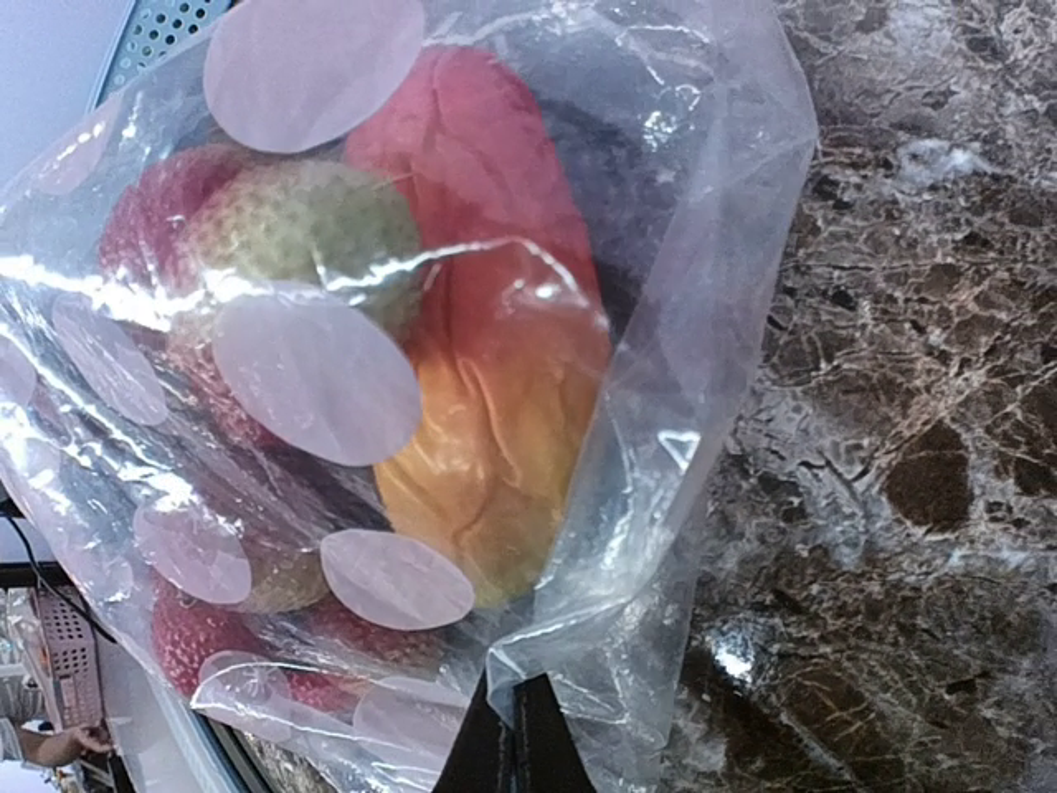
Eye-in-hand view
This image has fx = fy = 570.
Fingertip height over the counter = 27 millimeters
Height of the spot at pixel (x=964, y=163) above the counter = 0 millimeters
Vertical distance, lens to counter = 102 millimeters
